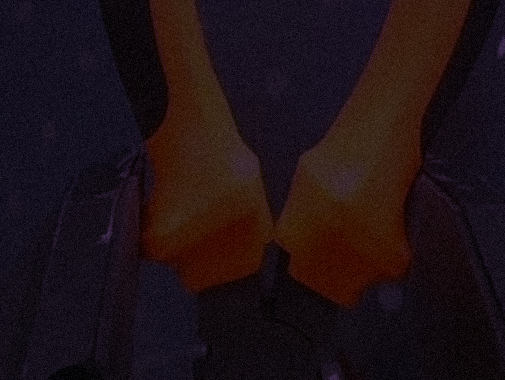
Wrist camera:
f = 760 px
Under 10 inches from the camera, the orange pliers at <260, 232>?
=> yes
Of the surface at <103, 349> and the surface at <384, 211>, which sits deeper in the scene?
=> the surface at <384, 211>
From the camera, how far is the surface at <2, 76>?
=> 8.4 inches
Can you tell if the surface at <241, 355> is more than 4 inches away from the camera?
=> yes
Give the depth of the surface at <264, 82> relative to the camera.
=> 7.2 inches
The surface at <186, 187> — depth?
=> 4.9 inches
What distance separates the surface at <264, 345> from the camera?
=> 5.4 inches
